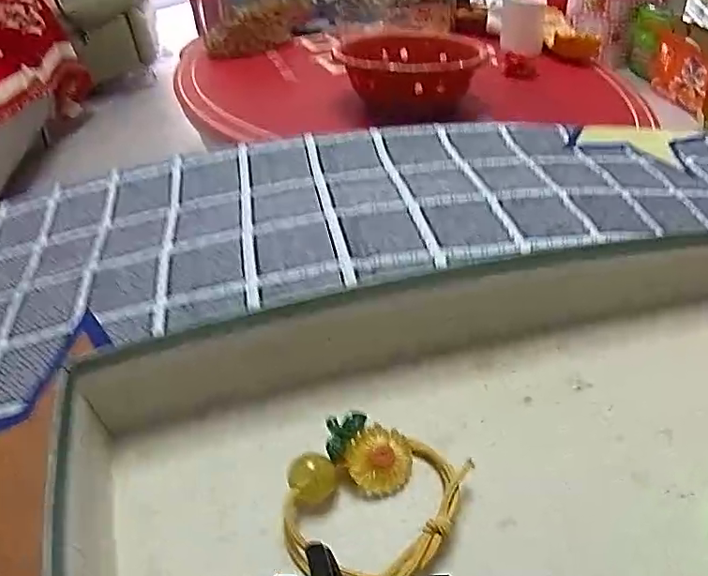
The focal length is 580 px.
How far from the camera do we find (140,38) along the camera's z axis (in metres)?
2.06

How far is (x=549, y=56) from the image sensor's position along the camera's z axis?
2.903ft

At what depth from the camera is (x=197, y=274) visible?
0.25 meters

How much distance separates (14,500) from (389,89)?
1.866 feet

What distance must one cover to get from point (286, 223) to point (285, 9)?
84.8 cm

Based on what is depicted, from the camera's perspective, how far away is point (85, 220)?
298 mm

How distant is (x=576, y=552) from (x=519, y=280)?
89 mm

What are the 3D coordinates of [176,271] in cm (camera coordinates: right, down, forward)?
(-7.8, -1.0, 24.9)

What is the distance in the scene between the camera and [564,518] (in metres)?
0.14

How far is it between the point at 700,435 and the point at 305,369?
13.2 centimetres

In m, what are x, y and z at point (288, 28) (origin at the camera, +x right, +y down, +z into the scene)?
(-0.116, -0.481, 0.980)

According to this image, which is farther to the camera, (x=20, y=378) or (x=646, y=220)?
(x=646, y=220)

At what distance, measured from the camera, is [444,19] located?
94.7 centimetres

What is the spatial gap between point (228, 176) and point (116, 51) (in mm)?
2114

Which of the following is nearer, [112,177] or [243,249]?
[243,249]

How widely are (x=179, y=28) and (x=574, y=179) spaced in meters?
3.49

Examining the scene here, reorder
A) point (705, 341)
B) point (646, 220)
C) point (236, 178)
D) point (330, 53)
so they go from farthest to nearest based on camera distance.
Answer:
point (330, 53) → point (236, 178) → point (646, 220) → point (705, 341)

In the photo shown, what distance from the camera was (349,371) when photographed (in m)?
0.19

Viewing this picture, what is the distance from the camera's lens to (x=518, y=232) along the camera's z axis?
25.7 cm

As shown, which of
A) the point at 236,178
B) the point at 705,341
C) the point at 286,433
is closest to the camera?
the point at 286,433

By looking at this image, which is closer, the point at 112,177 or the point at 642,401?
the point at 642,401

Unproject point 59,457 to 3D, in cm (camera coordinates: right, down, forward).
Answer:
(-7.9, 4.1, 13.5)

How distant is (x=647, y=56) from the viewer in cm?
207.7
